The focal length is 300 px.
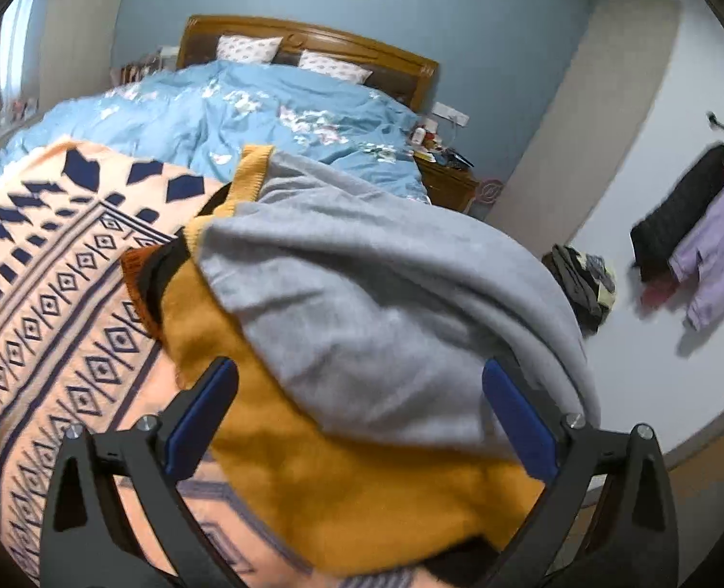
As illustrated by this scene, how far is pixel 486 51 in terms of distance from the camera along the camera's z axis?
4.202 feet

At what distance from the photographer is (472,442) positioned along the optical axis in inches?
4.62

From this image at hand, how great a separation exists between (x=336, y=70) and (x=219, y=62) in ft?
2.20

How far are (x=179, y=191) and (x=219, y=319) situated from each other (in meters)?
0.27

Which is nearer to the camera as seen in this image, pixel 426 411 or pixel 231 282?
pixel 426 411

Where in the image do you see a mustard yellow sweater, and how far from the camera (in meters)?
(351, 484), 0.135 meters

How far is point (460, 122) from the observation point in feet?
5.51

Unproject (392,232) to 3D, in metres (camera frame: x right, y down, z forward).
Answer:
(0.015, -0.030, 0.143)

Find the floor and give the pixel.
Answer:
(694, 499)

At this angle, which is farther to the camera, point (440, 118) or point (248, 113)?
point (440, 118)

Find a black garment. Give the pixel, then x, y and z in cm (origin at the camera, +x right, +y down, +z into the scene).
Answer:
(162,275), at (-12.7, -1.0, 15.7)

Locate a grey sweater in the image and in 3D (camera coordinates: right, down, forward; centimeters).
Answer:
(380, 306), at (0.8, 0.6, 12.7)

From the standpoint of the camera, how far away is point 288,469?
0.14 metres

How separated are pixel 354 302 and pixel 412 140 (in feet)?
5.80

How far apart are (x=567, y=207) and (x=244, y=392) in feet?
5.66

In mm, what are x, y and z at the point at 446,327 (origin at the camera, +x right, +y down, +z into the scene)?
(38, 15, 128)

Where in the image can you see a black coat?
(678, 220)

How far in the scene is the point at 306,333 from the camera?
0.404 feet

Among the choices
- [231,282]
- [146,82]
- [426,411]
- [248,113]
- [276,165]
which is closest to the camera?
[426,411]

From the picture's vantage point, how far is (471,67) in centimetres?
138.6

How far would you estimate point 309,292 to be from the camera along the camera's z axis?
12.7 centimetres

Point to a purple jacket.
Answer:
[721,244]

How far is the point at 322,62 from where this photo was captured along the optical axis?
1288mm
